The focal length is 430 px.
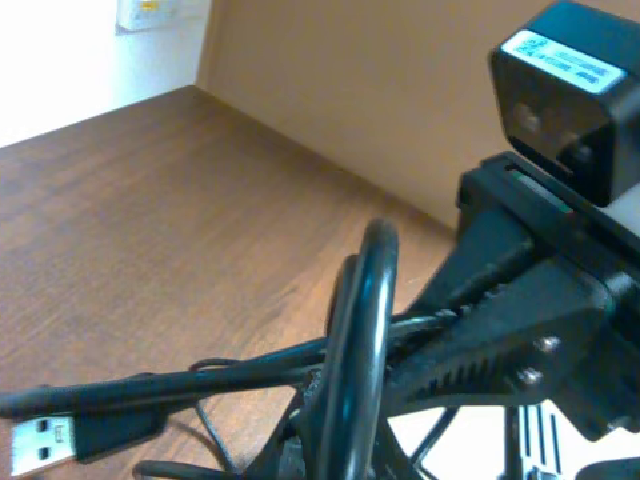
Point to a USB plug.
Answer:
(50, 438)

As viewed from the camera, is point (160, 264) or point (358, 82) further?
point (358, 82)

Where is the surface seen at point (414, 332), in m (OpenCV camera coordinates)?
(0.030, 0.029, 0.136)

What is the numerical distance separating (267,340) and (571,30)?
448mm

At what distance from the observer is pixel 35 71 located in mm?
568

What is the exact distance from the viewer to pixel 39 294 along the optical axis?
44.8 centimetres

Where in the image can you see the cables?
(363, 332)

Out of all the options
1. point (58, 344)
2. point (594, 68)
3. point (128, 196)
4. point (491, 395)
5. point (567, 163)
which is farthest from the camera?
point (128, 196)

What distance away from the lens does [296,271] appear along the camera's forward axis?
1.986 feet

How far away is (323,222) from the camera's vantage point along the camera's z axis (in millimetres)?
717

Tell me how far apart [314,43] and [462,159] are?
1.146 ft

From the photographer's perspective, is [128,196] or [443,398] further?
[128,196]

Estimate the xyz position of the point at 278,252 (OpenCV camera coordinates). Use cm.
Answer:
(-5.9, 1.8, 62.0)

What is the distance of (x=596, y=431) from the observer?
0.145 meters

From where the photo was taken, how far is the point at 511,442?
507 mm

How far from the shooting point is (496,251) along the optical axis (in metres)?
0.141

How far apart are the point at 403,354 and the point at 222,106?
33.54 inches

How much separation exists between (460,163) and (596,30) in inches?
29.08

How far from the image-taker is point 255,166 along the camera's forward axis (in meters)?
0.769
